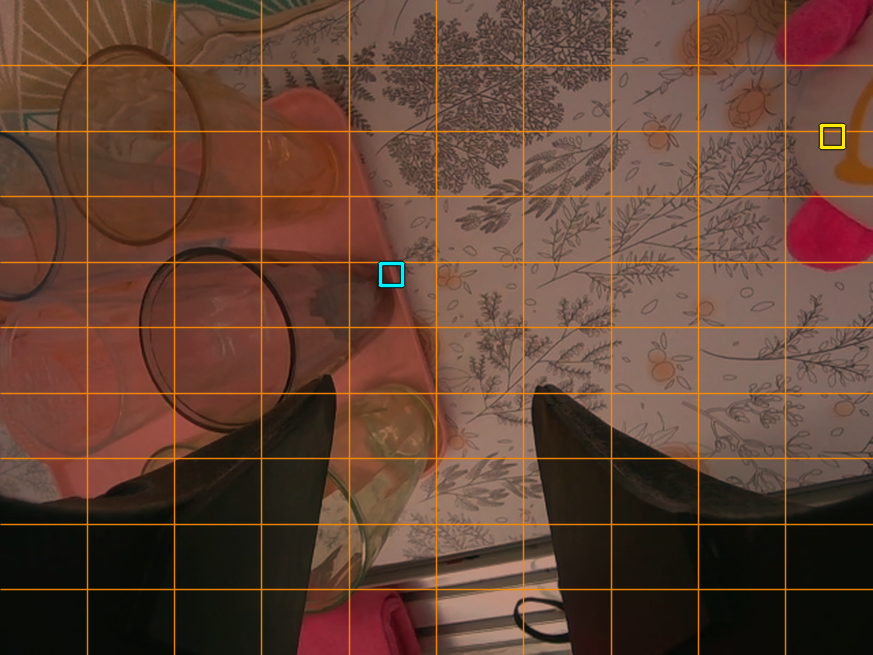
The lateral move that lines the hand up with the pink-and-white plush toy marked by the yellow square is 16.8 cm right.
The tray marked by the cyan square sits 20.6 cm from the gripper's fingertips.
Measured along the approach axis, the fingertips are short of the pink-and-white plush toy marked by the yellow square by 12.5 cm.
